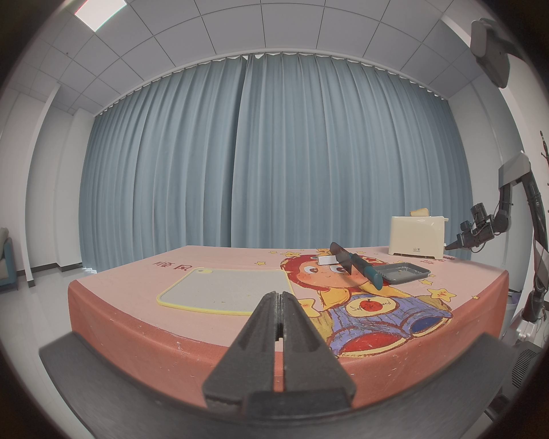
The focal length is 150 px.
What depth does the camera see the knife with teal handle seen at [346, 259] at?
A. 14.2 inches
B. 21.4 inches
A
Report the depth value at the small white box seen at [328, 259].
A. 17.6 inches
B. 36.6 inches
A
